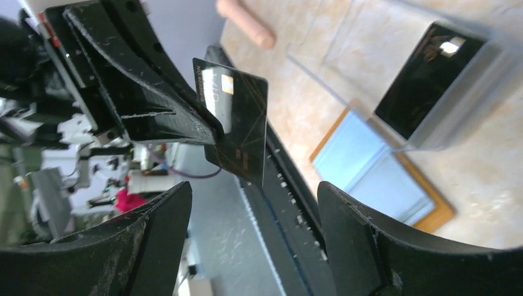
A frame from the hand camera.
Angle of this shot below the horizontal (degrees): 32 deg
